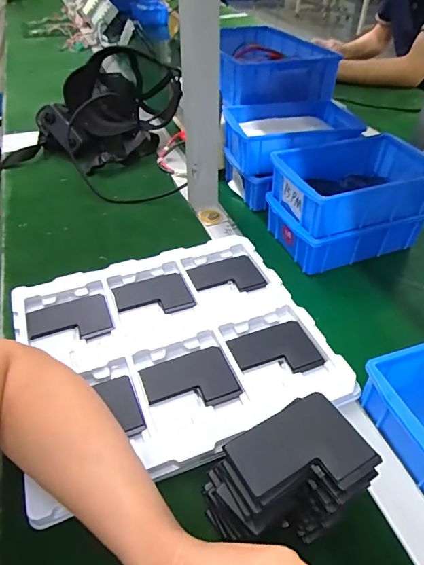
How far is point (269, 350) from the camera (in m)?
0.437
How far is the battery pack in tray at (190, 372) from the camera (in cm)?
41.1
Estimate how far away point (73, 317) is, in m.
0.459
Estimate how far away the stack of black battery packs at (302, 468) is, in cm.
30.5
